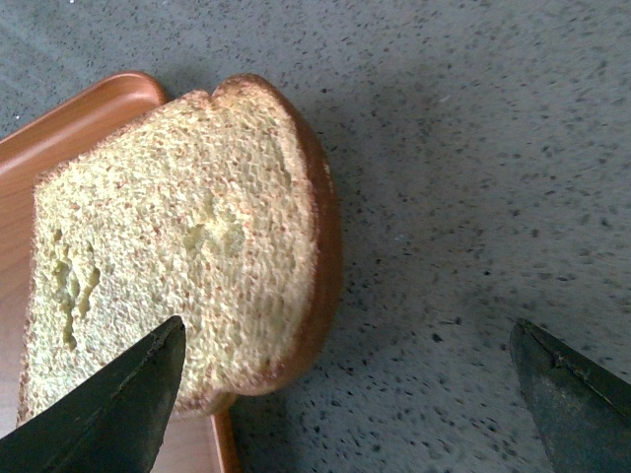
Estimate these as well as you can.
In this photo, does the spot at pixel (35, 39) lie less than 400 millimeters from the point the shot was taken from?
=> yes
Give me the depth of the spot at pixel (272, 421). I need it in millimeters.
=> ~139 millimeters
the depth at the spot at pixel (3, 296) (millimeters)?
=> ~200 millimeters
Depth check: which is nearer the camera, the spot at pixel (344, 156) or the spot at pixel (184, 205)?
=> the spot at pixel (184, 205)
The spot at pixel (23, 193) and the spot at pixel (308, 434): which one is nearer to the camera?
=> the spot at pixel (308, 434)
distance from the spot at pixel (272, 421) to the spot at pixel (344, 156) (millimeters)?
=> ~103 millimeters
